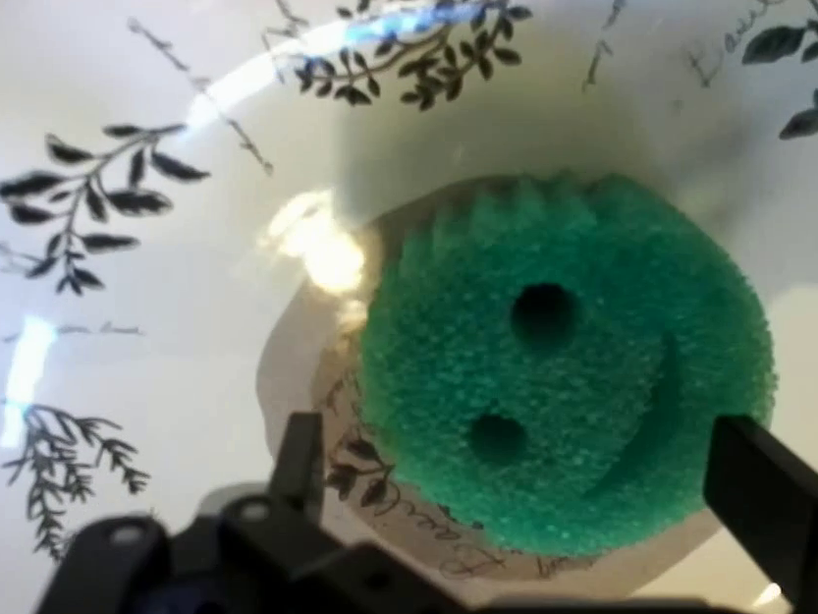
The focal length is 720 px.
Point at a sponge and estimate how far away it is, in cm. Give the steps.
Location: (589, 296)
Edges: (448, 511), (679, 210)
Size in the image = sqrt((679 - 448)^2 + (511 - 210)^2) = 379 px
Physical size ≈ 9.0 cm
Distance from the camera = focal length * physical size / size in the image = 720 * 9.0 / 379 = 17.1 cm
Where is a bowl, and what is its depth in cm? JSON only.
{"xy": [96, 226], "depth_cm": 19.5}
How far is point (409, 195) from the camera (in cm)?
19.4
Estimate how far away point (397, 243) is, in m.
0.200
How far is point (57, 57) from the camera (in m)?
0.155
